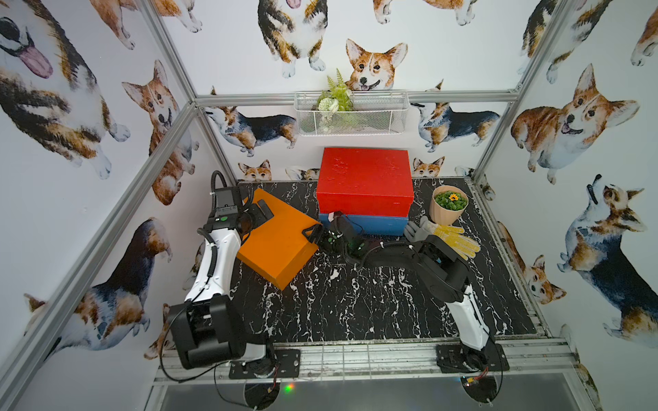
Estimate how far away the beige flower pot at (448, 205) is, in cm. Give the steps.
Physical span ≈ 13.6 cm
Endpoints: (430, 202), (466, 208)
Span in pixels = √((466 - 430)² + (208 - 202)²) = 36 px
Focal length ≈ 260 px
Depth = focal length × physical span / span in pixels = 260 × 13.6 / 36 = 98.2 cm
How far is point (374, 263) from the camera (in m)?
0.689
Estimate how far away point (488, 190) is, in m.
1.200
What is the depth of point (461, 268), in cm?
57.0
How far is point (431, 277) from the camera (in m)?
0.535
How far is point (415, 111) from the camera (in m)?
1.012
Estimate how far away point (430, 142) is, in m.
1.139
